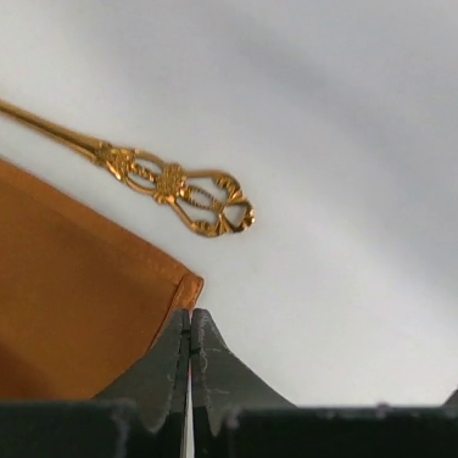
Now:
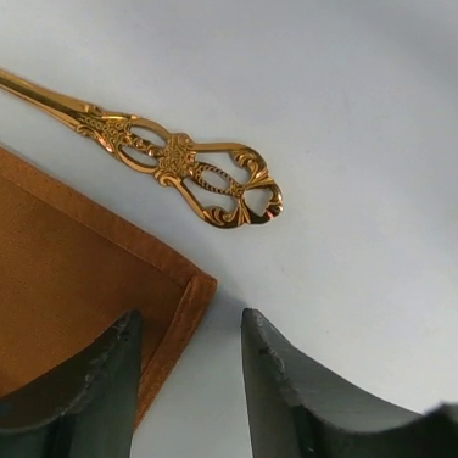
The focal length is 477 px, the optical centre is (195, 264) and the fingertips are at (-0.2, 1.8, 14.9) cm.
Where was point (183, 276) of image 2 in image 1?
[176, 277]
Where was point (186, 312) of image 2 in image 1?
[179, 306]
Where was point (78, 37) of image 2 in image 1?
[95, 89]
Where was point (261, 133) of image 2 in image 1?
[236, 163]
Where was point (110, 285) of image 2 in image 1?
[117, 286]
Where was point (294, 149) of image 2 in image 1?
[262, 175]
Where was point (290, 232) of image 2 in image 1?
[260, 238]
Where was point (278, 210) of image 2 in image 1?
[250, 221]
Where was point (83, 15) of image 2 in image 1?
[98, 72]
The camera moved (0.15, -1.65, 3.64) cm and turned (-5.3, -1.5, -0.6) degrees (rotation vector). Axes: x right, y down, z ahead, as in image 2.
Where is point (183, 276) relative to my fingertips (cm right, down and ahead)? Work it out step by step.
In image 1: (176, 277)
Lens distortion: small
Without the rotation = (176, 277) rotated by (5.3, 1.5, 0.6) degrees = (189, 233)
Shift in y = 233 - 276 = -43 px
Pixels from centre = 233 - 264 = -31 px
Depth = (focal length * move down - pixels from centre * move ahead) / shift = (477 * (-1.65) - (-31) * 3.64) / (-43) = (-787.05 - (-112.84)) / (-43) = -674.21 / (-43) = 15.7 cm
Right of the camera = (x - centre x) * depth / focal length = (183 - 195) * 15.7 / 477 = -0.4 cm
Down from the camera = (y - centre y) * depth / focal length = (276 - 264) * 15.7 / 477 = 0.4 cm
From the fingertips = (right, down, depth) - fingertips = (-0.4, 0.4, 15.7) - (-0.2, 1.8, 14.9) = (-0.2, -1.4, 0.8) cm
If I closed now, would that point be between the fingertips? no
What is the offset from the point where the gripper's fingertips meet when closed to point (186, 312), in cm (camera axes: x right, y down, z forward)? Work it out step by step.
In image 1: (179, 306)
Lens distortion: small
Without the rotation = (179, 306) rotated by (5.3, 1.5, 0.6) degrees = (191, 262)
Shift in y = 262 - 312 = -50 px
Pixels from centre = 262 - 264 = -2 px
Depth = (focal length * move down - pixels from centre * move ahead) / shift = (477 * (-1.65) - (-2) * 3.64) / (-50) = (-787.05 - (-7.28)) / (-50) = -779.77 / (-50) = 15.6 cm
Right of the camera = (x - centre x) * depth / focal length = (186 - 195) * 15.6 / 477 = -0.3 cm
Down from the camera = (y - centre y) * depth / focal length = (312 - 264) * 15.6 / 477 = 1.6 cm
From the fingertips = (right, down, depth) - fingertips = (-0.3, 1.6, 15.6) - (-0.2, 1.8, 14.9) = (-0.1, -0.2, 0.7) cm
If I closed now, would that point be between the fingertips? maybe
